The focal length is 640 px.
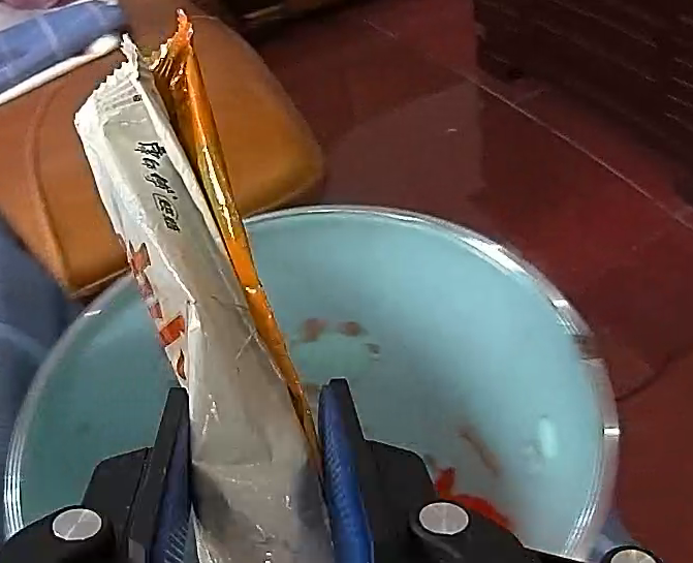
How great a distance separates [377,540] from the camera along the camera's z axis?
0.261ft

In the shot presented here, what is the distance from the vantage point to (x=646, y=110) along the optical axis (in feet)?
3.600

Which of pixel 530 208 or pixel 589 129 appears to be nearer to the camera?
pixel 530 208

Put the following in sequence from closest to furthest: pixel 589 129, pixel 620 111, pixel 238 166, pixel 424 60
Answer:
pixel 238 166
pixel 620 111
pixel 589 129
pixel 424 60

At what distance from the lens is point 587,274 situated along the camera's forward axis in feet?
3.424

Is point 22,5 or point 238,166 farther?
point 22,5

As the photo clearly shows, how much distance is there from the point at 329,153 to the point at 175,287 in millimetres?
1300

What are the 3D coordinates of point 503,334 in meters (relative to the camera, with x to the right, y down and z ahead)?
(0.068, 0.023, 0.271)

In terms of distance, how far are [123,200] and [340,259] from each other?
17.9 centimetres

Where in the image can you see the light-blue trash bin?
(466,311)

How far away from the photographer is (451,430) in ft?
1.162

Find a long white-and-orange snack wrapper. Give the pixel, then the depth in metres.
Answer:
(218, 352), 0.116 metres

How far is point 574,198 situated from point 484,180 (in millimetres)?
187

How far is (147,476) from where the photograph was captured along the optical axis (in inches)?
3.53

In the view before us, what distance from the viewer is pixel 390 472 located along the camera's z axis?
0.097 metres

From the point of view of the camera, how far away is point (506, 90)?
4.758ft

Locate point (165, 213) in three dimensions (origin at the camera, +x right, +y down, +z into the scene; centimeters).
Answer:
(-3.7, -1.4, 12.6)

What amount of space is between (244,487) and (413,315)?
213mm

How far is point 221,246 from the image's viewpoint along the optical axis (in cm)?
12.6
